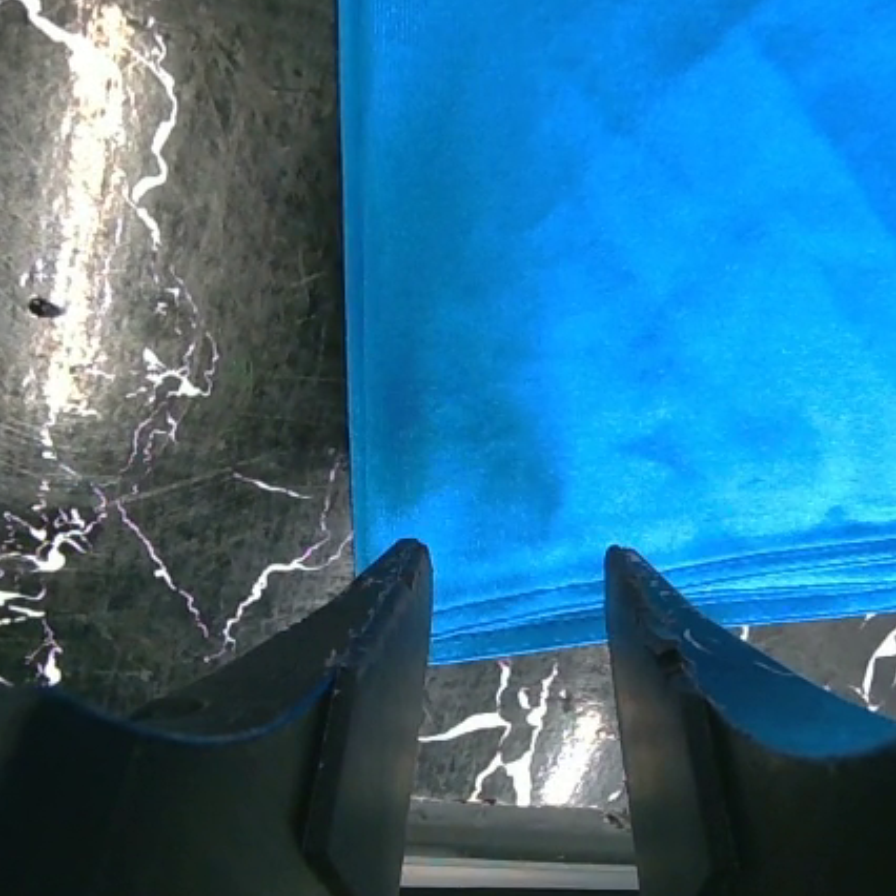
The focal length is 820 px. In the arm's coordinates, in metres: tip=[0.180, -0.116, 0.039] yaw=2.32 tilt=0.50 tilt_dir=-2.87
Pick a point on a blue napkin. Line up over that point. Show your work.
Blue napkin: at (775, 270)
Spot straight below the gripper: (493, 501)
Error right in the image ≈ 0.059 m
Error up in the image ≈ 0.046 m
Image right, in the arm's axes = (cos(yaw), sin(yaw)) = (cos(2.32), sin(2.32)) = (-0.681, 0.732)
Image up, in the arm's axes = (-sin(yaw), cos(yaw)) = (-0.732, -0.681)
Move = error right × image right + error up × image up = 0.059 × (-0.681, 0.732) + 0.046 × (-0.732, -0.681) = (-0.074, 0.012) m
New position = tip + move = (0.180, -0.116) + (-0.074, 0.012) = (0.106, -0.104) m
Distance to move = √((-0.074)² + 0.012²) = 0.075 m
Already lined up (within 0.02 m)? 0.075 ≥ 0.02, so no
